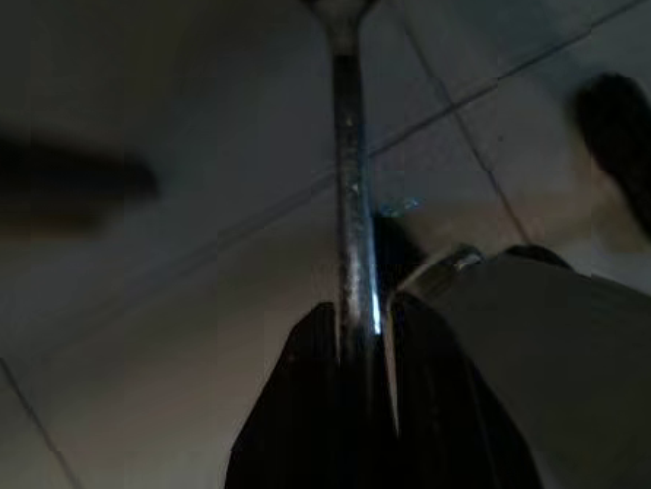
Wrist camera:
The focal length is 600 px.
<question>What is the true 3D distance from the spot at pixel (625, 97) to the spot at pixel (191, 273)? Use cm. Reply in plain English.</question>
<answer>I get 48.6 centimeters.</answer>
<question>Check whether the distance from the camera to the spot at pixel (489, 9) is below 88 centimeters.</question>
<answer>yes</answer>
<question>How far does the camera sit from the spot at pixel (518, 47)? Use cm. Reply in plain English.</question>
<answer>About 61.3 centimeters from the camera.</answer>
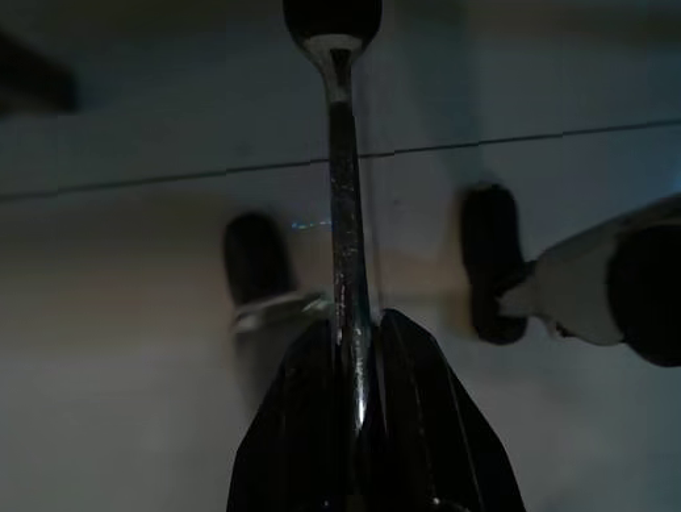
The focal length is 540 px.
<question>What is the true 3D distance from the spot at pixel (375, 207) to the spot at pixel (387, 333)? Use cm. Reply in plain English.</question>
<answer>I get 53.3 centimeters.</answer>
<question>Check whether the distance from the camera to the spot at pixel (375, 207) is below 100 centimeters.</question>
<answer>yes</answer>
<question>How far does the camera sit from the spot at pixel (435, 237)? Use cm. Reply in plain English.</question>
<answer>About 63.0 centimeters from the camera.</answer>
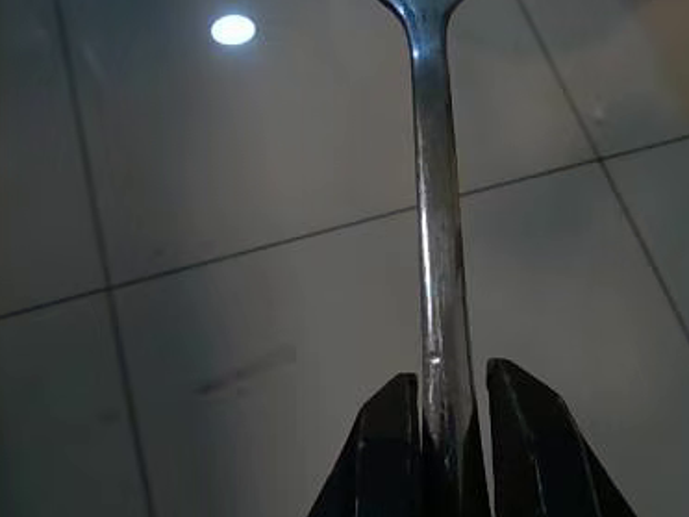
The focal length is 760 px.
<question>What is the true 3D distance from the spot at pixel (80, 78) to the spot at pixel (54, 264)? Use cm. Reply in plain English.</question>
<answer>I get 25.7 centimeters.</answer>
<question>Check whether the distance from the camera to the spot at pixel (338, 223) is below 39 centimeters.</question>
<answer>no</answer>
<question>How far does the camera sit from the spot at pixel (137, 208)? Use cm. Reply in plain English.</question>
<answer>About 90.7 centimeters from the camera.</answer>
